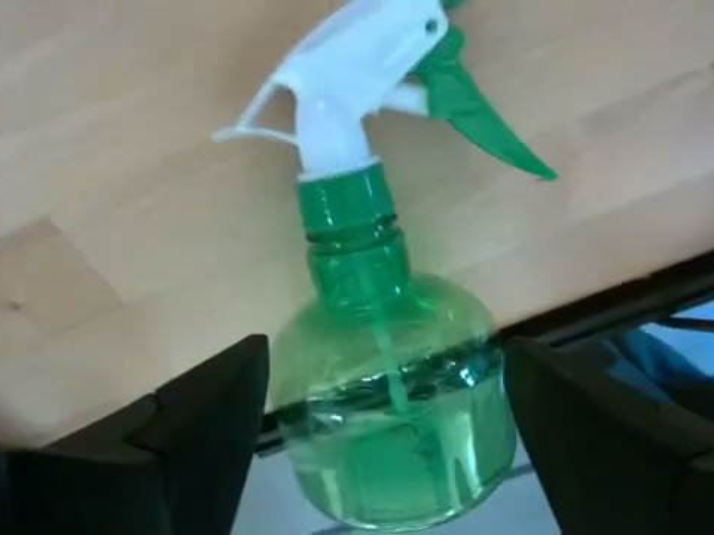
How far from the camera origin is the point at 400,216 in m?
0.198

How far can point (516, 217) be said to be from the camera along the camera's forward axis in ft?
0.678

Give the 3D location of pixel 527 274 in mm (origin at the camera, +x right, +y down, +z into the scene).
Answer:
(79, 3, 226)

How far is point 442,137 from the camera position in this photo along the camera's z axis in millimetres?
181

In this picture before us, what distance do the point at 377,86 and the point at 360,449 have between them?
0.119 meters

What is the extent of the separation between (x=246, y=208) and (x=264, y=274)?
3.2cm

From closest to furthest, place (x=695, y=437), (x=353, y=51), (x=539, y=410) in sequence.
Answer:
(x=695, y=437)
(x=539, y=410)
(x=353, y=51)

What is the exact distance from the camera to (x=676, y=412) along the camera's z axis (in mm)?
73

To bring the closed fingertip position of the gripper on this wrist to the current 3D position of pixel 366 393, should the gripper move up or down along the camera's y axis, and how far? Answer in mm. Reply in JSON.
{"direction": "down", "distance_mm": 22}

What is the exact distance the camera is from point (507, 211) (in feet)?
0.669

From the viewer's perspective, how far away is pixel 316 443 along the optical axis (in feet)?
0.554

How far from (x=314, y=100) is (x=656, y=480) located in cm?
12.8

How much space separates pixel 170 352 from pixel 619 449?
0.199 m

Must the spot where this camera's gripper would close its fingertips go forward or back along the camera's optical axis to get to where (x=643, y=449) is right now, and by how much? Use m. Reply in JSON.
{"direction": "back", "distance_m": 0.045}

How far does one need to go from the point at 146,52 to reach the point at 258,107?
0.125ft

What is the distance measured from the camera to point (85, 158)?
0.545ft

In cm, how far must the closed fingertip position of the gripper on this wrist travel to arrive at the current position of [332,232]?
6.1

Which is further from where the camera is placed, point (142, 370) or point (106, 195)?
point (142, 370)

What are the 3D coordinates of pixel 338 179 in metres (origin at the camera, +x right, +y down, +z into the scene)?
(-0.006, -0.028, 0.154)

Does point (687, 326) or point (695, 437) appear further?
point (687, 326)

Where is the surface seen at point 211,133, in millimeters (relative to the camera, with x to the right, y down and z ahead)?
(-51, -47, 168)

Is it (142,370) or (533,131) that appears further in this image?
(142,370)

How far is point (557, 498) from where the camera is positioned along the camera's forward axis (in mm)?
86

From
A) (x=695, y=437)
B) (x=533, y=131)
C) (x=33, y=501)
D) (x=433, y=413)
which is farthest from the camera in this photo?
(x=533, y=131)

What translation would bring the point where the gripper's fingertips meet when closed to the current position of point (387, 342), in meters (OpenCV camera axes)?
(0.004, 0.006, 0.056)

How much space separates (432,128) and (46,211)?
14.7 cm

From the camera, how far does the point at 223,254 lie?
197 millimetres
